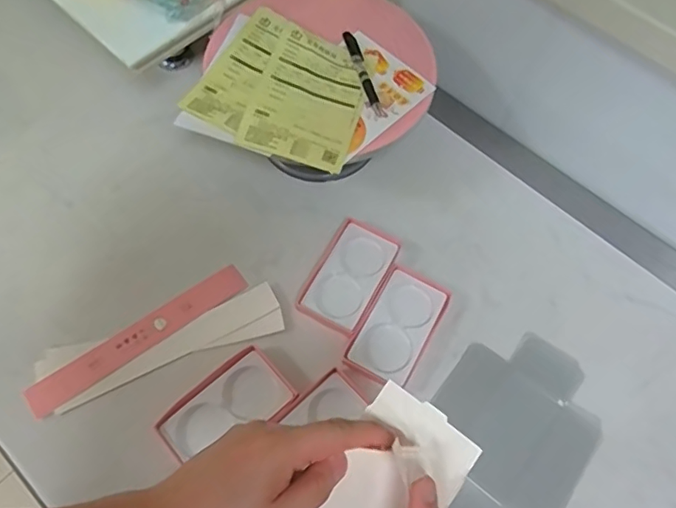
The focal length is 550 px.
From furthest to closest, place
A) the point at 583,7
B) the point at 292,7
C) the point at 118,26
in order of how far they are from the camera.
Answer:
the point at 292,7
the point at 118,26
the point at 583,7

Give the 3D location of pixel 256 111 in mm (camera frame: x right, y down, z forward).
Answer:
(-95, -165, 633)

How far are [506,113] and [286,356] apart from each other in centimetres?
47.1

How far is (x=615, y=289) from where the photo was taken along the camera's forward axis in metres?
0.720

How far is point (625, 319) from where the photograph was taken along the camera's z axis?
2.291 feet

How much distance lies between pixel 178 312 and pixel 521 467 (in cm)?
44.7

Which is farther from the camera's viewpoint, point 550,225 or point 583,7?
point 550,225

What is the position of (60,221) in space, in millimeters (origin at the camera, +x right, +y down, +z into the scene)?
(-370, -44, 727)

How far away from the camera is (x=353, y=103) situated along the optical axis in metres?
0.661

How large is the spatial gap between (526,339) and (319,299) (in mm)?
266

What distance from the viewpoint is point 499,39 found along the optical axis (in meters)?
0.720

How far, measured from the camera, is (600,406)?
65.6cm

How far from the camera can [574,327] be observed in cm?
69.7

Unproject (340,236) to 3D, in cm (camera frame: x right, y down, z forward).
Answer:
(0.3, -2.3, 72.9)

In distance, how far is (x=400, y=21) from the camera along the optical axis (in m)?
0.752

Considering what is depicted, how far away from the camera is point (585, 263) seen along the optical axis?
0.736m

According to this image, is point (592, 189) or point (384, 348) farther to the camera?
point (592, 189)

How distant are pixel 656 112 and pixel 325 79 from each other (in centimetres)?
39.7

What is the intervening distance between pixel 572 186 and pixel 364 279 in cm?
35.8

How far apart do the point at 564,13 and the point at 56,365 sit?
2.365 feet

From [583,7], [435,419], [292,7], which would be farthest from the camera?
[292,7]

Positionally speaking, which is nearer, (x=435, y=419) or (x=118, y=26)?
(x=435, y=419)

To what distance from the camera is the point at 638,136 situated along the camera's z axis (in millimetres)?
682
